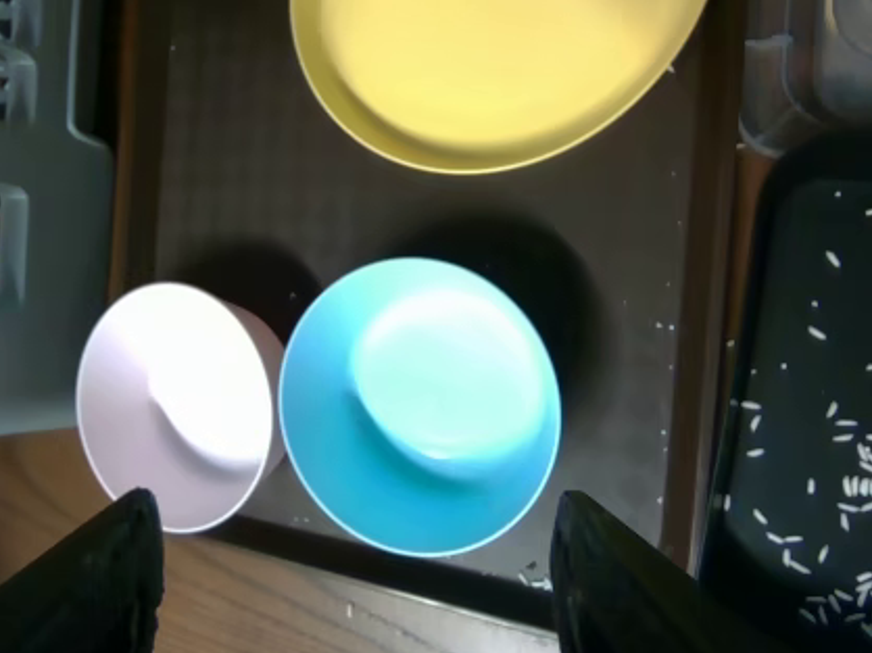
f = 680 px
Q1. With the brown tray at (263, 207) as the goal, is the required motion of the light blue bowl at (422, 422) to the left or to the right in the image?
A1. left

Q2. is the yellow plate at (487, 36) too far away for the fingertips if they can only reach 50 centimetres?
A2. No

Q3. With respect to the image's vertical axis, is the brown tray at (263, 207) displaced down or up from the yellow plate at (487, 36)?
A3. down

